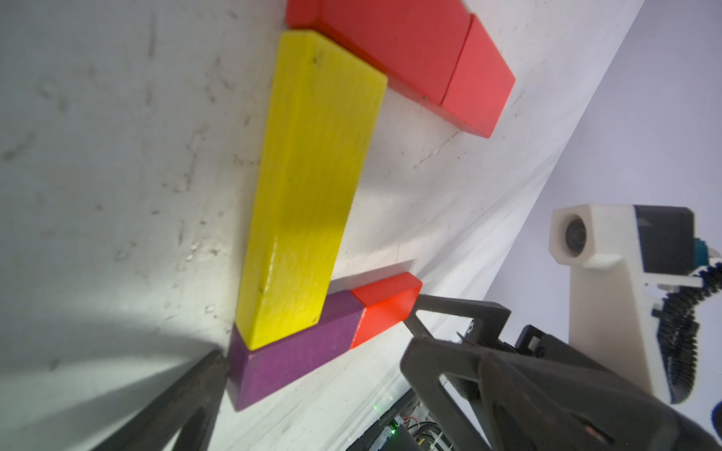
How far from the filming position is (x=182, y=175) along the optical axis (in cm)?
6.2

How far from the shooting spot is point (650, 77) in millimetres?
334

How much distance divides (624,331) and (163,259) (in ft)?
0.647

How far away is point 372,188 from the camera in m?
0.113

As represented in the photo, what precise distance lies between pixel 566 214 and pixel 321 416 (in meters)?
0.209

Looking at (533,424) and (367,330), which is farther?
(367,330)

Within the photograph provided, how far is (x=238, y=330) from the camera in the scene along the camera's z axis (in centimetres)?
9.2

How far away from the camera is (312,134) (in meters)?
0.068

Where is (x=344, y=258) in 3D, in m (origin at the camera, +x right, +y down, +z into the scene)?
(-0.005, 0.016, 0.121)

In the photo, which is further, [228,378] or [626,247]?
[626,247]

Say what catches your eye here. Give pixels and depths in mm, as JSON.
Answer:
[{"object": "long yellow block", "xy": [304, 187], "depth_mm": 74}]

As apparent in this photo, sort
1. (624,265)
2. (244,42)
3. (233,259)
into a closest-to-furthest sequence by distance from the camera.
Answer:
(244,42), (233,259), (624,265)

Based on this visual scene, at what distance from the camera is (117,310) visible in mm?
65

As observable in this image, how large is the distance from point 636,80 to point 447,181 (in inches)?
15.76

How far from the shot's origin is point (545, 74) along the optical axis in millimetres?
193

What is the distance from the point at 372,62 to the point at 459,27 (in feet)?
0.126

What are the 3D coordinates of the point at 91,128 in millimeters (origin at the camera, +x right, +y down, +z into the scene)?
(-51, -17, 48)

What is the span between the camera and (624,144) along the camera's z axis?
35.3 centimetres
